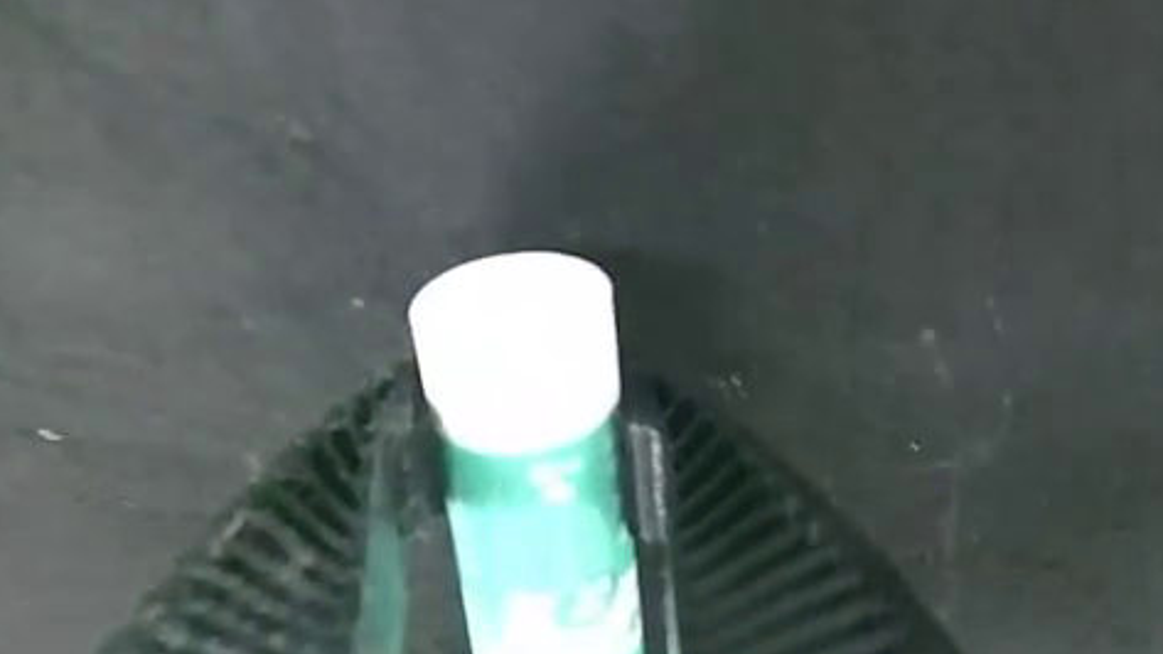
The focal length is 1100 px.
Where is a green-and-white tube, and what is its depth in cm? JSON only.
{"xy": [515, 330], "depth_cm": 11.8}
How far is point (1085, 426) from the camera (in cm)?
13.1
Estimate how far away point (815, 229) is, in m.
0.121
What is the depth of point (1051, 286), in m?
0.122
